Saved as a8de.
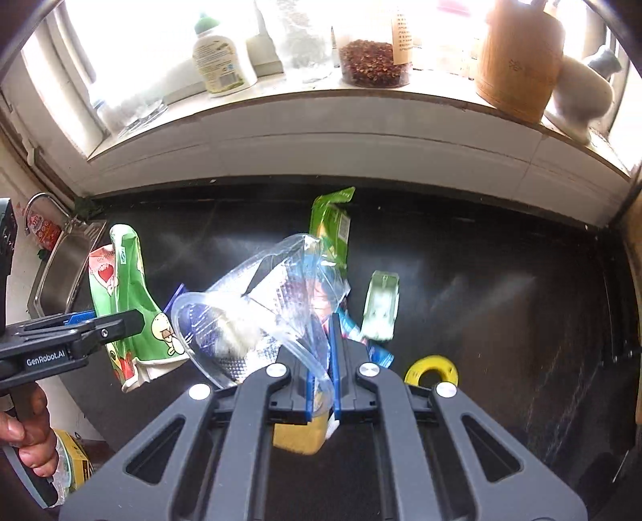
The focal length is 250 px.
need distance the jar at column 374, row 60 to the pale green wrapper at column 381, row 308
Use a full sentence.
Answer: A straight line from the jar at column 374, row 60 to the pale green wrapper at column 381, row 308 would be 11.2 inches long.
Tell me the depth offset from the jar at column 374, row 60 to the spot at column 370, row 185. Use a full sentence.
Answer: The spot at column 370, row 185 sits deeper in the scene than the jar at column 374, row 60, by 6.1 inches.
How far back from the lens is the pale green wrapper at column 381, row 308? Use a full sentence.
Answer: The pale green wrapper at column 381, row 308 lies at roughly 10.8 inches from the camera.
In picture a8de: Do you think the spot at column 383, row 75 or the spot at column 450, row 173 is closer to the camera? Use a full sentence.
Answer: Out of the spot at column 383, row 75 and the spot at column 450, row 173, closest to the camera is the spot at column 383, row 75.
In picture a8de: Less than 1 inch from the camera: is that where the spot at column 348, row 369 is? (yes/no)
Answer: no
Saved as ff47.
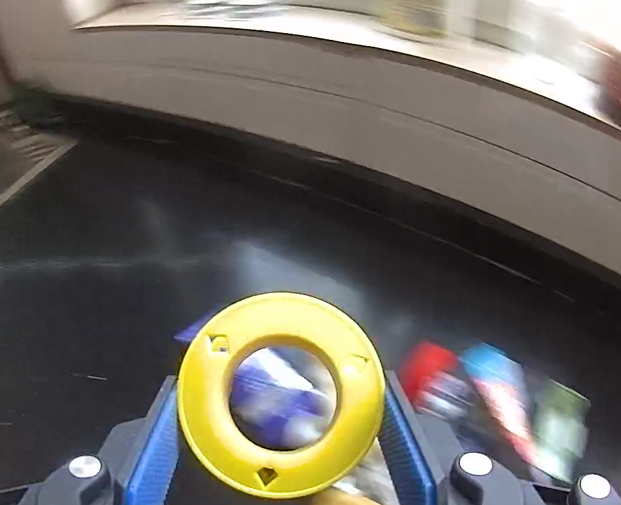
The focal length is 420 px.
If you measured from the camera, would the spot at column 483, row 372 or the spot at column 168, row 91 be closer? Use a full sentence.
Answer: Between the spot at column 168, row 91 and the spot at column 483, row 372, the nearer to the camera turns out to be the spot at column 483, row 372.
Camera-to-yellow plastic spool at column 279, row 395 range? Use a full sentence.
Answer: The camera is separated from the yellow plastic spool at column 279, row 395 by 12.0 inches.
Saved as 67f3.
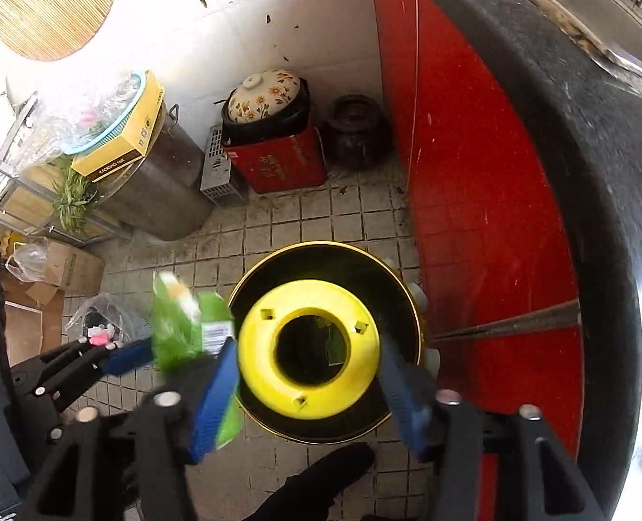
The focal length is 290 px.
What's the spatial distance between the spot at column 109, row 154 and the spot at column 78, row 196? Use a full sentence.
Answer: A string stretched from the spot at column 109, row 154 to the spot at column 78, row 196 would measure 8.4 inches.
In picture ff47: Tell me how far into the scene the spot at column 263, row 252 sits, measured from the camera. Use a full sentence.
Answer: Measured from the camera, the spot at column 263, row 252 is 17.1 inches away.
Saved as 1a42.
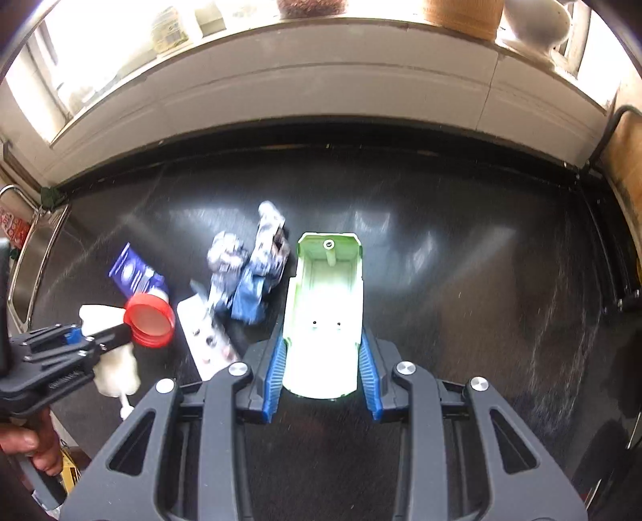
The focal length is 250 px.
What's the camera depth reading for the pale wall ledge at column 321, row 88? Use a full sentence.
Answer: In camera coordinates, the pale wall ledge at column 321, row 88 has a depth of 10.1 inches.
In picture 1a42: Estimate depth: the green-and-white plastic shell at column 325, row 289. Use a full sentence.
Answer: The green-and-white plastic shell at column 325, row 289 lies at roughly 5.2 inches from the camera.
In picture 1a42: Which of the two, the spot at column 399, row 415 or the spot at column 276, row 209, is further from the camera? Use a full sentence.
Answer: Comparing the spot at column 276, row 209 and the spot at column 399, row 415, the more distant object is the spot at column 276, row 209.
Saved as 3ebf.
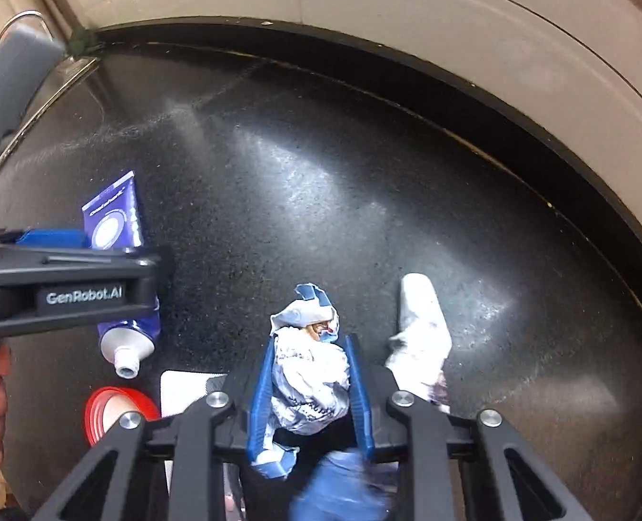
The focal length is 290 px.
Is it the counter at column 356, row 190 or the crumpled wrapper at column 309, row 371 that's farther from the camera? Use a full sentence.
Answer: In terms of distance to the camera, between the counter at column 356, row 190 and the crumpled wrapper at column 309, row 371 the larger belongs to the counter.
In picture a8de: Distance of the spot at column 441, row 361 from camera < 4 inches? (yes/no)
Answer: no
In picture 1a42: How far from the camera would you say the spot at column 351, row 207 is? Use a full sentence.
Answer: Looking through the camera, the spot at column 351, row 207 is about 10.1 inches away.
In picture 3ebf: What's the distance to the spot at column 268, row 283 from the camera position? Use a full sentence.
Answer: Measured from the camera, the spot at column 268, row 283 is 6.6 inches away.
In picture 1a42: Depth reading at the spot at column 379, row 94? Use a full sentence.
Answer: From the lens, the spot at column 379, row 94 is about 10.0 inches away.
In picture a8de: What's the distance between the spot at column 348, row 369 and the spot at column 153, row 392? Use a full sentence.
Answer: The real-world distance between the spot at column 348, row 369 and the spot at column 153, row 392 is approximately 15.0 inches.
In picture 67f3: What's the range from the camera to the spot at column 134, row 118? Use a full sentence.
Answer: The spot at column 134, row 118 appears at a camera distance of 24.7 inches.
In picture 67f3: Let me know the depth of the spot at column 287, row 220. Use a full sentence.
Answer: The camera's distance to the spot at column 287, row 220 comes out to 40.5 inches.
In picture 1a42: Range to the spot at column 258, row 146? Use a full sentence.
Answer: The z-distance from the camera to the spot at column 258, row 146 is 12.7 inches.
